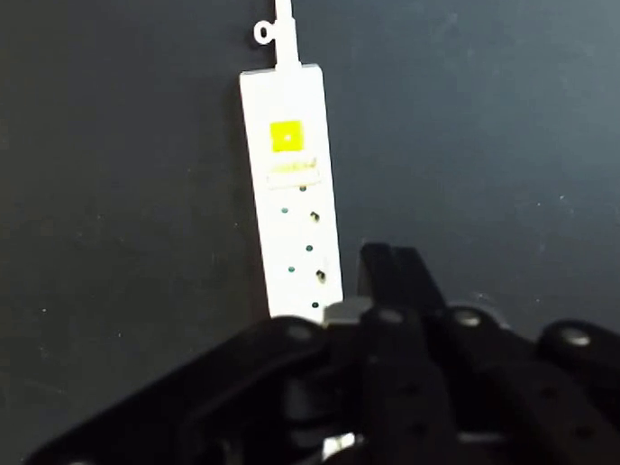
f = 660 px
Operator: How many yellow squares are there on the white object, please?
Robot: There is one yellow square.
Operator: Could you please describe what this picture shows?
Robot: A white power strip with a yellow square switch lies on a dark surface, with the black parts of a gripper in the foreground.
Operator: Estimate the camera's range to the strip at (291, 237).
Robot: 45.6 cm
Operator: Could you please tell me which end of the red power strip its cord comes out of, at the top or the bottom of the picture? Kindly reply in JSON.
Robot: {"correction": "The power strip is white, not red.", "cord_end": "top"}
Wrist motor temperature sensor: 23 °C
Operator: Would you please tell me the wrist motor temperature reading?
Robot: 23 °C
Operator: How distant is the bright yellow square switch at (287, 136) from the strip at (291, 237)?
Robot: 7.0 cm
